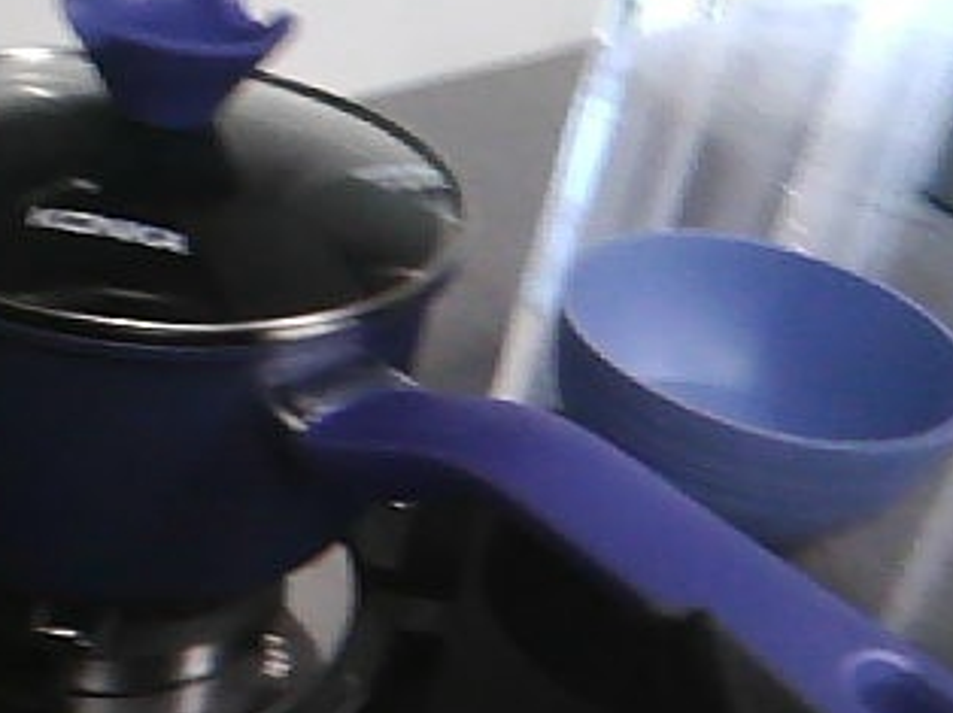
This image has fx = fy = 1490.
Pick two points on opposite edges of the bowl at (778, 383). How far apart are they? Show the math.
Actual size ~ 14.4 cm
Edge pixels: (582, 254), (924, 479)
Size in pixels = sqrt((924 - 582)**2 + (479 - 254)**2) = 409 px
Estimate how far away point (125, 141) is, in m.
0.383
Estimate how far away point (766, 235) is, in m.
0.748
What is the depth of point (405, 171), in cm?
41.0
